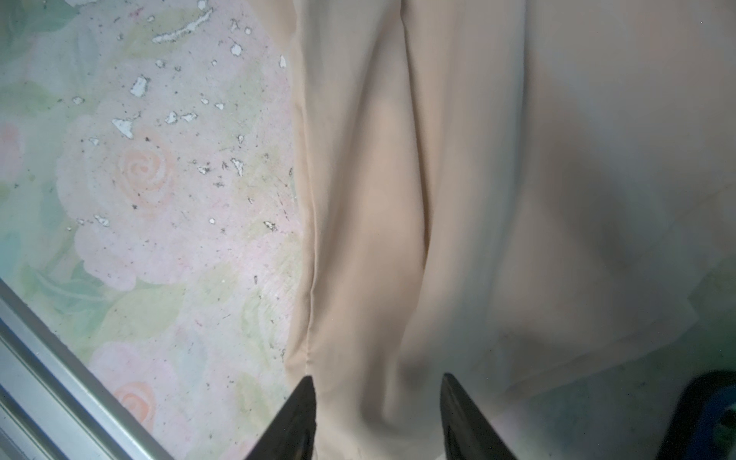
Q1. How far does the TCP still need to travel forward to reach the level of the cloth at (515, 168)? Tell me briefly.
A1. About 0.071 metres, forward only.

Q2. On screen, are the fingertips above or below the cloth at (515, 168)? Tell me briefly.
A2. In the frame, the fingertips are below the cloth at (515, 168).

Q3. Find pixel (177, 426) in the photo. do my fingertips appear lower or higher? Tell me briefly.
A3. The fingertips are higher in the photo.

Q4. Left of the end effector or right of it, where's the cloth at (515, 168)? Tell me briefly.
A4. Right for the cloth at (515, 168).

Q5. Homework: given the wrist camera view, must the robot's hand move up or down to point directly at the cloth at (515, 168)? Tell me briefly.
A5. The answer is up.

